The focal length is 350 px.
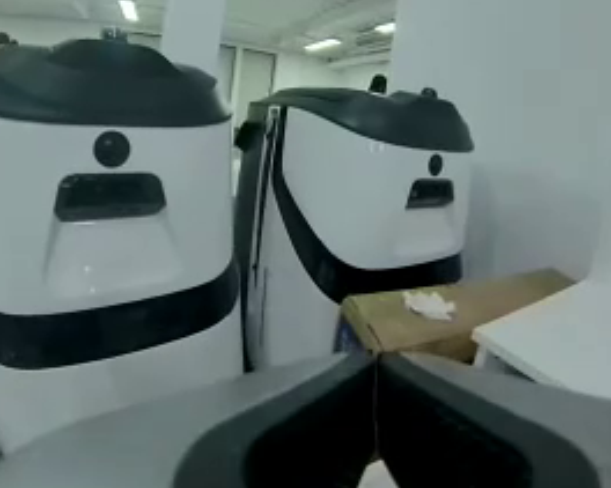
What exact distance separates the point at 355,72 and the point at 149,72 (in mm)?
4789

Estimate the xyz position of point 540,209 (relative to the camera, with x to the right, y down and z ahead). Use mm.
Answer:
(683, -82, 880)

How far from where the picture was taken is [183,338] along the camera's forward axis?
688mm

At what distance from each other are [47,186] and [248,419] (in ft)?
1.808

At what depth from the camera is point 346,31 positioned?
423.4 centimetres

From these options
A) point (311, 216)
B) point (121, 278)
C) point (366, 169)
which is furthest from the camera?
point (311, 216)

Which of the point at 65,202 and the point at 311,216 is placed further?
the point at 311,216

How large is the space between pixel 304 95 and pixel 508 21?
2.434 feet

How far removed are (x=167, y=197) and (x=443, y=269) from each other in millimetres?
706

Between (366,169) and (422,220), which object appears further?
(422,220)

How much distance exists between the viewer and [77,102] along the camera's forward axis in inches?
18.12

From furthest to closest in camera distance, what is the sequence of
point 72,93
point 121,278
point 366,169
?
1. point 366,169
2. point 121,278
3. point 72,93

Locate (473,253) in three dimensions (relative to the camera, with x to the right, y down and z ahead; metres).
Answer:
(0.580, 0.047, 1.140)

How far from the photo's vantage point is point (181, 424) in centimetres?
7.7

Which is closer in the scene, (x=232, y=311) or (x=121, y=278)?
(x=121, y=278)

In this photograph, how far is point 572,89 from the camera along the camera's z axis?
0.719 m

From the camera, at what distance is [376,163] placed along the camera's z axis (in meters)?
0.733

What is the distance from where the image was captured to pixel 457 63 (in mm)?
1098

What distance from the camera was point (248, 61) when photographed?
180.05 inches

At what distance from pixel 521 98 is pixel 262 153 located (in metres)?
0.810

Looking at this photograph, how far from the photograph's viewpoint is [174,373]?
693 mm

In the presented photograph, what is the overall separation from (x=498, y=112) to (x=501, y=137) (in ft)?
0.287

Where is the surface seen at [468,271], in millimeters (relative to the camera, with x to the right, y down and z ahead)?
(573, 114, 1168)
